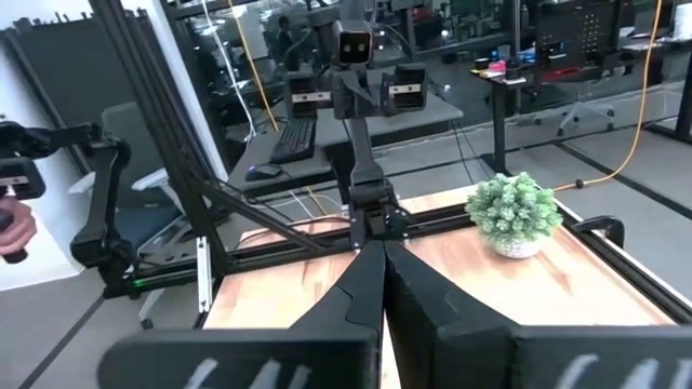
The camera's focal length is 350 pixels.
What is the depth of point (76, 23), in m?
2.617
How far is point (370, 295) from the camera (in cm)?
6.9
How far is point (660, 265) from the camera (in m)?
1.602
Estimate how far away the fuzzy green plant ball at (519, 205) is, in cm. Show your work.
Actual size ≈ 13.4 cm
Edges: (475, 222), (552, 194)
Size in pixels = sqrt((552 - 475)^2 + (222 - 194)^2) = 82 px
Depth = focal length * actual size / size in pixels = 350 * 13.4 / 82 = 57.2 cm
